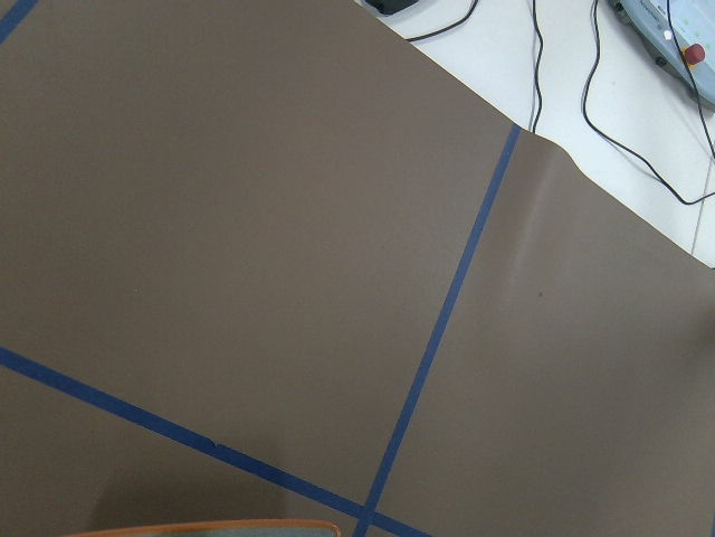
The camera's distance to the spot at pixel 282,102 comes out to 43.6 centimetres.
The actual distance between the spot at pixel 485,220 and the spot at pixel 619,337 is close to 19.7 centimetres.
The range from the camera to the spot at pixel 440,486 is 43.8 centimetres.
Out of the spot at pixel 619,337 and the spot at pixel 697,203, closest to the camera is the spot at pixel 619,337.
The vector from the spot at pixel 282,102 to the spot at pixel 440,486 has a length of 34.9 centimetres.
